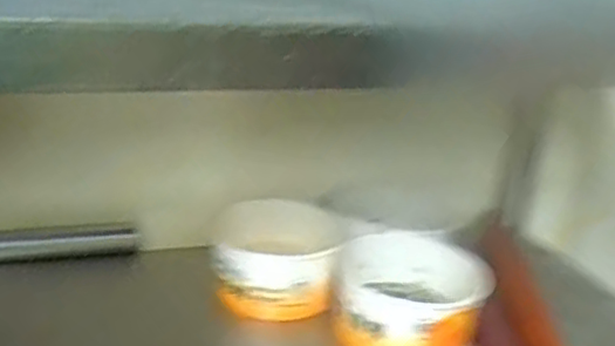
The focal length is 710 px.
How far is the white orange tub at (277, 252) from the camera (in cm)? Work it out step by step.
Endpoints: (210, 249), (339, 249)
Real span ~ 13.0 cm
Span in pixels = 339 - 210 = 129 px
Depth = focal length * real span / span in pixels = 710 * 13.0 / 129 = 71.6 cm
